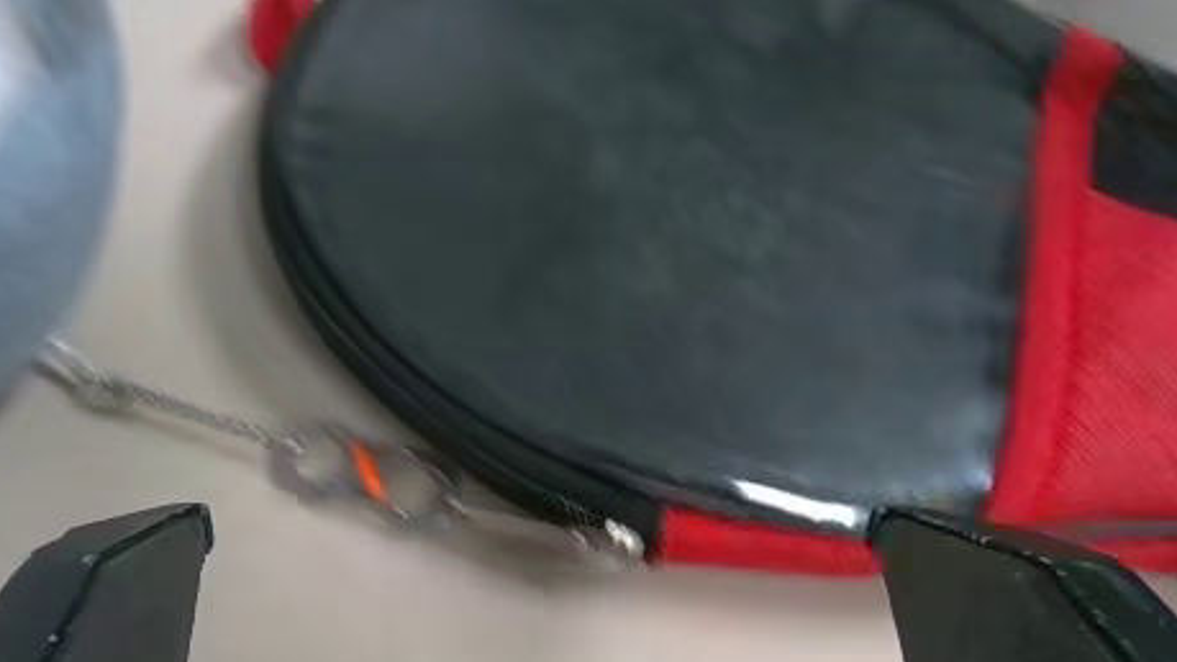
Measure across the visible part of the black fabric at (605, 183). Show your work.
Real span ~ 14.4 cm
Endpoints: (268, 135), (1022, 243)
Apparent span = sqrt((1022 - 268)**2 + (243 - 135)**2) = 762 px
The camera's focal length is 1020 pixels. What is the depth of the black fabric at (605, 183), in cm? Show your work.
Depth = focal length * real span / apparent span = 1020 * 14.4 / 762 = 19.3 cm
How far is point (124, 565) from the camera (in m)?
0.079
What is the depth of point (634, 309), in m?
0.176
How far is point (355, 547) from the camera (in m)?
0.165
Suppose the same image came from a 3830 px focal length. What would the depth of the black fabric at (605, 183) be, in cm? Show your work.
Depth = focal length * real span / apparent span = 3830 * 14.4 / 762 = 72.4 cm
